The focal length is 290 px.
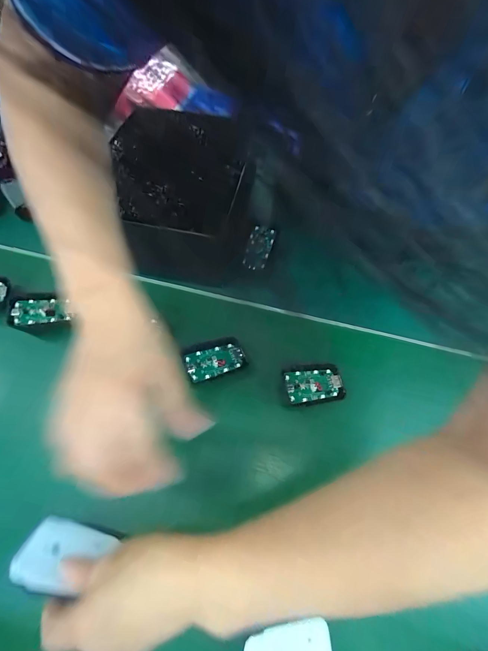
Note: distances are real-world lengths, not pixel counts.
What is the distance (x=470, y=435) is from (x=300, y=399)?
0.501ft

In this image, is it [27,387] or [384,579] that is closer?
[384,579]

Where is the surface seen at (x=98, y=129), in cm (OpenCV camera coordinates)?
(-12.4, -16.6, 24.9)

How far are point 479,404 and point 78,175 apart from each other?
0.310m

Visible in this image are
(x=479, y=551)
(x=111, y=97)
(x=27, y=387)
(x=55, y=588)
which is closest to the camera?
(x=479, y=551)

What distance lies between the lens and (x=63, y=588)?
20.9cm

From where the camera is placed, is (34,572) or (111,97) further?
(111,97)

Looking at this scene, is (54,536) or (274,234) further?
(274,234)

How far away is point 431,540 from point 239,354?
0.220 metres

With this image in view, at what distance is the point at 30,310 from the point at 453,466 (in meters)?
0.415

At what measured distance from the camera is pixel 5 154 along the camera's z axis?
43.0 cm

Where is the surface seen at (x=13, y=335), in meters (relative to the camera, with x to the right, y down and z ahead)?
(-0.296, 0.013, 0.369)

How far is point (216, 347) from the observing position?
1.060 feet

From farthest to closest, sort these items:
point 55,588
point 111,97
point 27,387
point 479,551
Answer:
point 27,387, point 111,97, point 55,588, point 479,551

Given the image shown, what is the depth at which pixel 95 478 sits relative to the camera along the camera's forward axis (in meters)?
0.186

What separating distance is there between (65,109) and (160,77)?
0.313 feet

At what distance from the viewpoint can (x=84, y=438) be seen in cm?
19.1

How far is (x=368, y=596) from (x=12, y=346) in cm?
43.6

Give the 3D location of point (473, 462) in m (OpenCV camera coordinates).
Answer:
(0.117, 0.070, 0.145)

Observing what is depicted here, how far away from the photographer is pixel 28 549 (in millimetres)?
217

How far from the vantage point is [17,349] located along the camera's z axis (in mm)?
367

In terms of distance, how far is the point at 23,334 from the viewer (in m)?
0.373

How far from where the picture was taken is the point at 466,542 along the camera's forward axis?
0.134m
